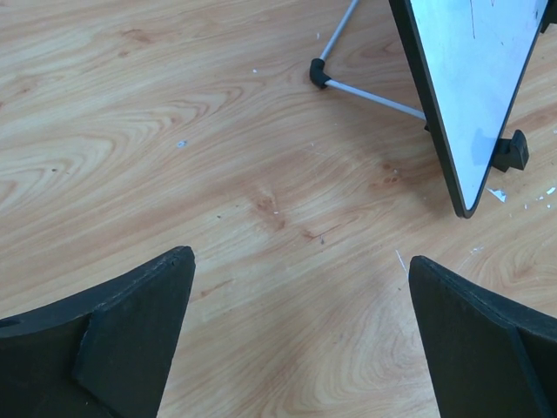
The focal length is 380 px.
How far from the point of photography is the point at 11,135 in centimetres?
27.5

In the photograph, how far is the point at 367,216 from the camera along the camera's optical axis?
258mm

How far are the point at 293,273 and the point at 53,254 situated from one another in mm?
153

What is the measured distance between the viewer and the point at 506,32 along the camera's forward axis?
22.3 cm

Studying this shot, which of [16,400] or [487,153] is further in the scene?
[487,153]

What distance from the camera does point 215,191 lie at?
0.863 ft

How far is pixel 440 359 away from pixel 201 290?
0.16 metres

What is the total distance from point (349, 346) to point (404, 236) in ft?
0.27

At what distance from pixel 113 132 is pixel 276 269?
0.505ft

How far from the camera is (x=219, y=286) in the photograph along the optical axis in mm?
241

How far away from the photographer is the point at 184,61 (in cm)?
30.1

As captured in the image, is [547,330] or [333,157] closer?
[547,330]

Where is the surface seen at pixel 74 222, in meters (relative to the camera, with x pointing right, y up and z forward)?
(-0.133, -0.009, 0.254)

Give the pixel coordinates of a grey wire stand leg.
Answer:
(366, 90)

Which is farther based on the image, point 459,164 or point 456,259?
point 456,259

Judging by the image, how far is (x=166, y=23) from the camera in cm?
31.4

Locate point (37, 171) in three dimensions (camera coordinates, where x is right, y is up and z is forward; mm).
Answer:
(-164, 26, 266)

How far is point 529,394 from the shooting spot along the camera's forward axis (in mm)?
66
